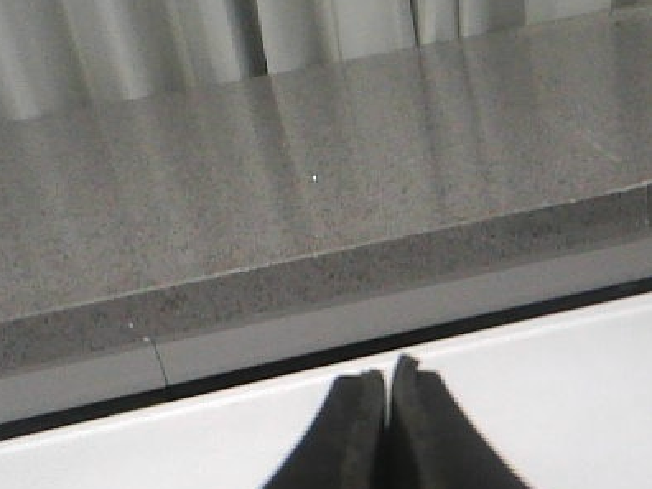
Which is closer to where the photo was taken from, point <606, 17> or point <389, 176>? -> point <389, 176>
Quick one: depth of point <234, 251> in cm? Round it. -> 60
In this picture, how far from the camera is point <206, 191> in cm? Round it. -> 73
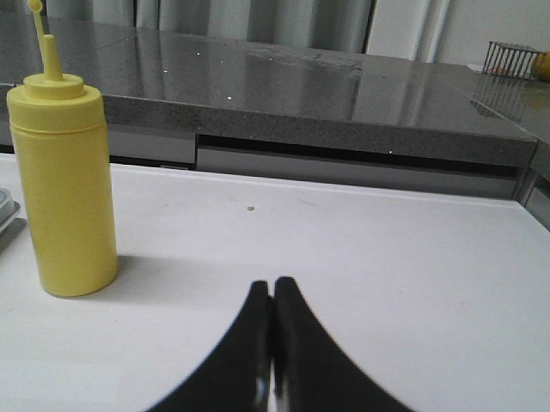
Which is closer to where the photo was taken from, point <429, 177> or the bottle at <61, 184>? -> bottle at <61, 184>
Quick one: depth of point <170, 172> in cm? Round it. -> 58
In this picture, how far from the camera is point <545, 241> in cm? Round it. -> 51
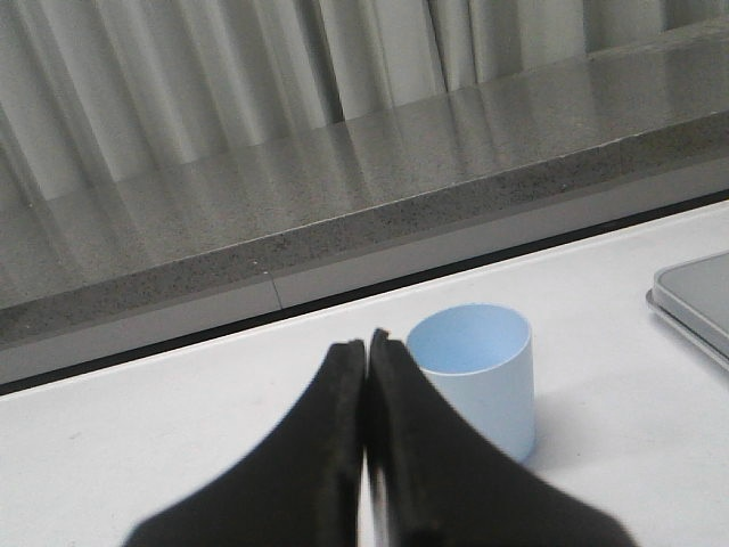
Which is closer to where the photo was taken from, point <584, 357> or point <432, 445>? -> point <432, 445>
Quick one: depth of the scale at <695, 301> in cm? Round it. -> 38
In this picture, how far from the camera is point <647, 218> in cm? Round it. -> 61
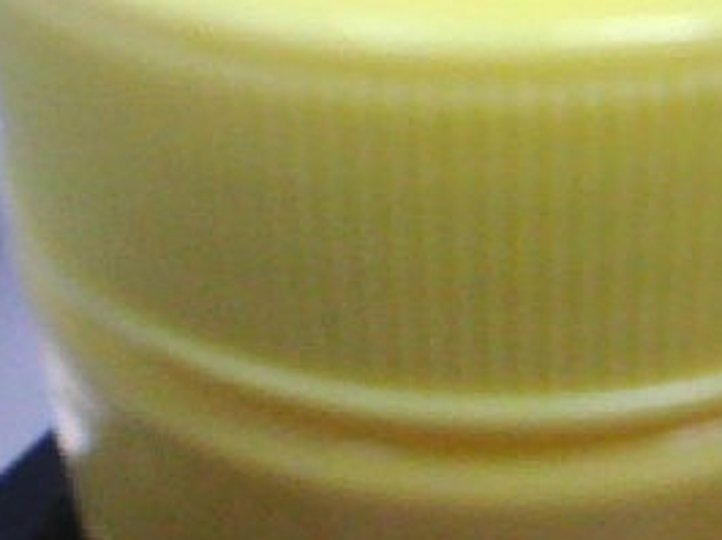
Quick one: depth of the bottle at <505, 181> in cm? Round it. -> 6
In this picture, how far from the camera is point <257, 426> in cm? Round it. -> 7
